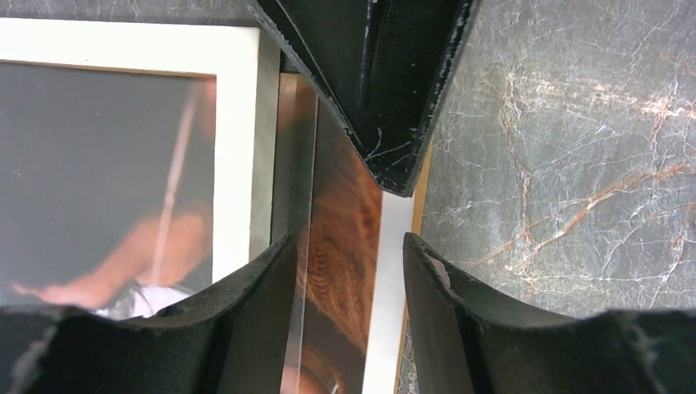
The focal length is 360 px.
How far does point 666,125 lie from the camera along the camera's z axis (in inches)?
5.53

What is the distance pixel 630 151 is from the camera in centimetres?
14.5

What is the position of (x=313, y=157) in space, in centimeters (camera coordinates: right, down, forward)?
(-2.0, -2.0, 17.2)

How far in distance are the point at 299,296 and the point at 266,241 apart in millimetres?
35

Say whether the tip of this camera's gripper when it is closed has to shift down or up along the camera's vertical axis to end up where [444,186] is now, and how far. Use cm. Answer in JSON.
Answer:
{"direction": "up", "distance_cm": 2.4}

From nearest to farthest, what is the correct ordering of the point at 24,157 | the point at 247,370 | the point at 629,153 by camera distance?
the point at 247,370, the point at 629,153, the point at 24,157

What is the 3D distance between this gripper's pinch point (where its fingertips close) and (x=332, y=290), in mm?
45

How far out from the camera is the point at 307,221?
180 millimetres

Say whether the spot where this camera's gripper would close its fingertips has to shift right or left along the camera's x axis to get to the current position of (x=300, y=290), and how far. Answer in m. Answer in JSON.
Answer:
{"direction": "left", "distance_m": 0.026}

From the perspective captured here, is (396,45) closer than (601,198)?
Yes

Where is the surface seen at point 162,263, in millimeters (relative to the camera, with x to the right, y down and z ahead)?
(-112, 38, 207)

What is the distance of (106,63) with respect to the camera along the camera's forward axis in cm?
18.0

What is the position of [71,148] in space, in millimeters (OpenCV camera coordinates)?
(-168, -29, 210)

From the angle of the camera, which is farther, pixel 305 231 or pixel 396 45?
pixel 305 231

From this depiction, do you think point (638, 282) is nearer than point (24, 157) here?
Yes

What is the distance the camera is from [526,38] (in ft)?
0.483

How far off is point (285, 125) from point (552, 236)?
0.134 metres

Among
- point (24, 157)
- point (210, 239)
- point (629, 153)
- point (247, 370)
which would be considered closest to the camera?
point (247, 370)

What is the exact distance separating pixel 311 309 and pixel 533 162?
0.427 feet

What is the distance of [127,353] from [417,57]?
87 mm

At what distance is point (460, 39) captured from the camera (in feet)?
0.280

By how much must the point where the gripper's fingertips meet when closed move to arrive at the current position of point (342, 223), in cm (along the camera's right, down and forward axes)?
(-0.3, -0.6, 2.6)

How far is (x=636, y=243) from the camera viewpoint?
0.150 metres

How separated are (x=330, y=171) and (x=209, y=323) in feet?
0.378

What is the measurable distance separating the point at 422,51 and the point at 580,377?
79 millimetres

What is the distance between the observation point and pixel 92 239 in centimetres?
21.8

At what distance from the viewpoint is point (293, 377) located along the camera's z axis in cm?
19.8
